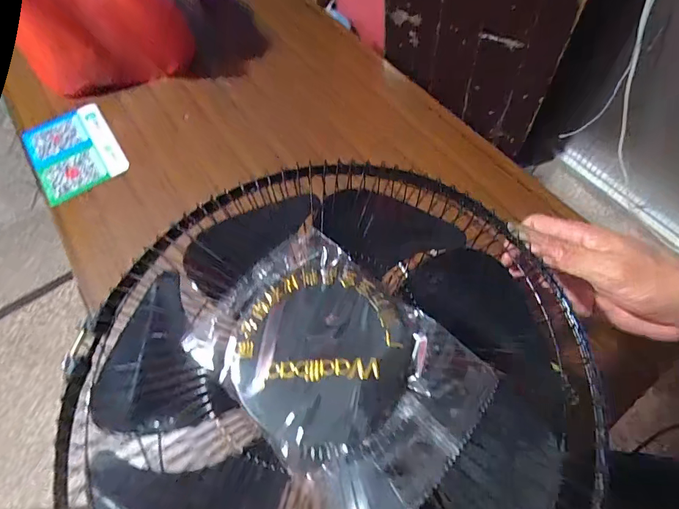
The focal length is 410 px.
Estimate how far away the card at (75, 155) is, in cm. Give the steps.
Opposite edges: (34, 173), (113, 133)
Real span ≈ 13.8 cm
Apparent span = √((113 - 34)² + (173 - 133)²) = 89 px
Distance from the camera = focal length · real span / apparent span = 410 · 13.8 / 89 = 63.6 cm
